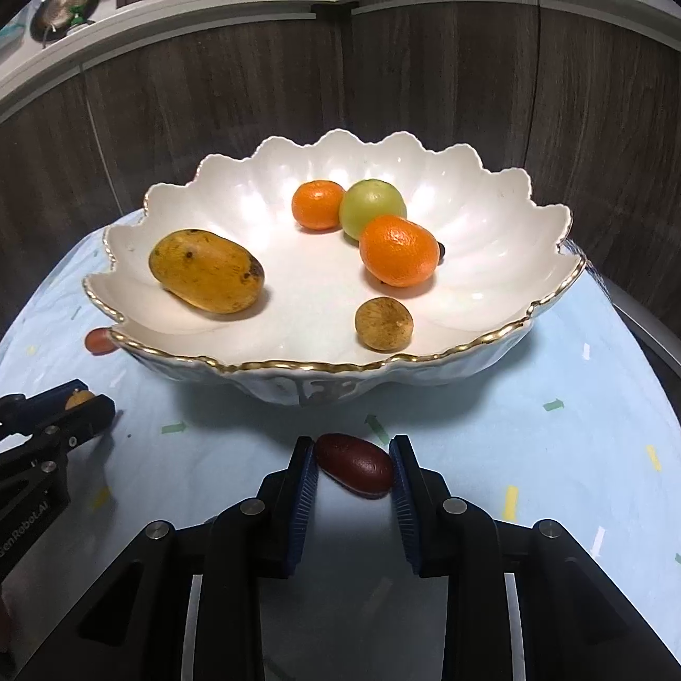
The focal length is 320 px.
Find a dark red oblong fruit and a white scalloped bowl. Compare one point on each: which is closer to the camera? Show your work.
Dark red oblong fruit: pixel (362, 467), depth ≈ 11.2 cm
White scalloped bowl: pixel (293, 348), depth ≈ 16.3 cm
Compare the depths: 11.2 < 16.3
Closer: dark red oblong fruit
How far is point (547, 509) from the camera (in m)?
0.108
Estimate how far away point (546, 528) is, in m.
0.064
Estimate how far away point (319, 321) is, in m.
0.176
